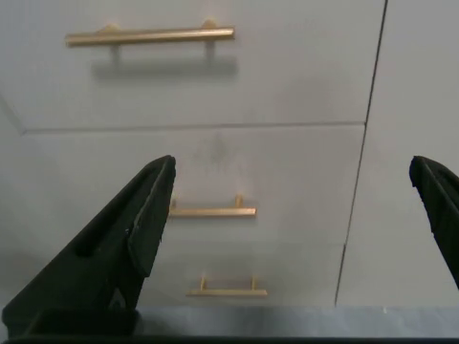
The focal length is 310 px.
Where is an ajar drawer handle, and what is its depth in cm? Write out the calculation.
Location: (111, 36)
Endpoints: (65, 37), (234, 29)
Span in pixels = √((234 - 65)² + (37 - 29)²) = 169 px
Actual span ≈ 15.4 cm
Distance from the camera = focal length × actual span / span in pixels = 310 × 15.4 / 169 = 28.2 cm
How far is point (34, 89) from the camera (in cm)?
33.6
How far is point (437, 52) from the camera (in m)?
0.33
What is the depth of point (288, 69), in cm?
33.2
